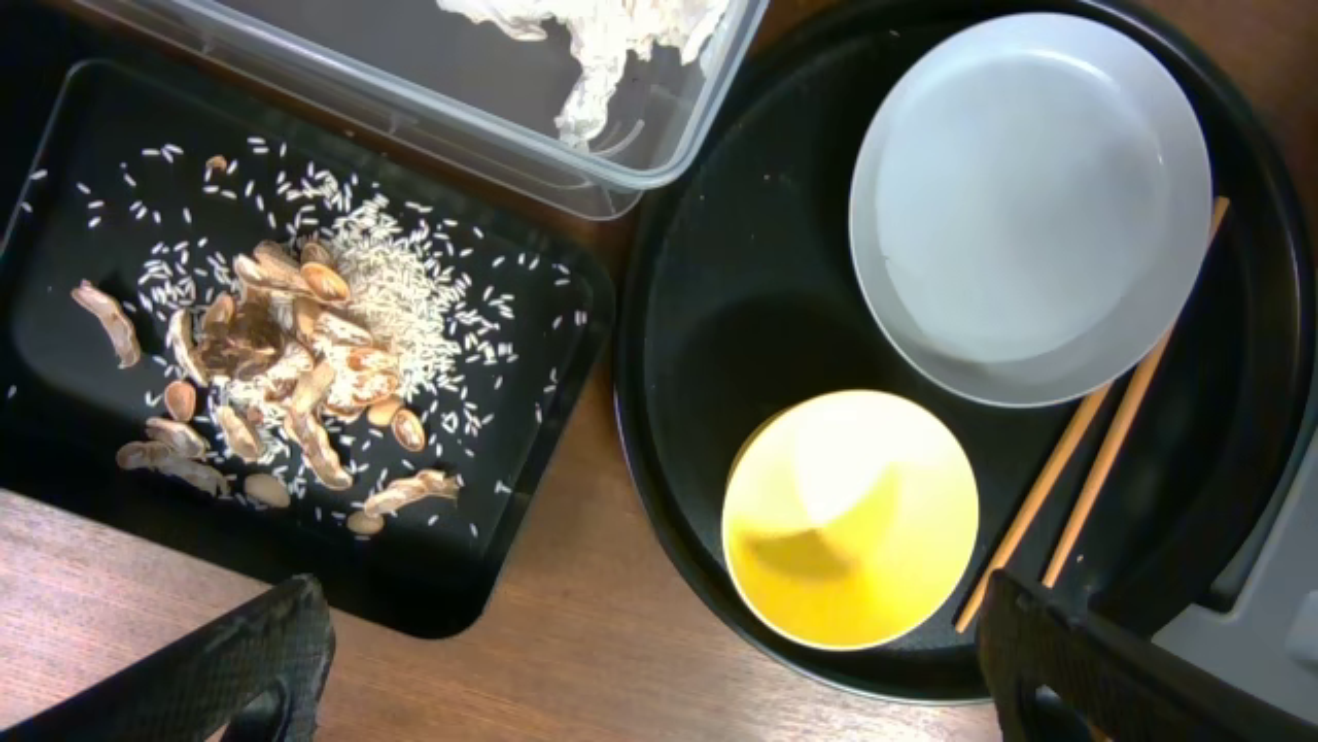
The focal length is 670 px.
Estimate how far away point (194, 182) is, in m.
0.295
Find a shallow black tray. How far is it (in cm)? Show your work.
Pixel: (408, 578)
Opposite edges: (147, 537), (322, 129)
Size in pixels = √((322 − 147)² + (537 − 129)²) = 444 px
Actual size ≈ 19.5 cm
Distance from the camera = focal length × actual size / size in pixels = 670 × 19.5 / 444 = 29.4 cm
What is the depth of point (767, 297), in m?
0.334
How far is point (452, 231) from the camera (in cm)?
30.9
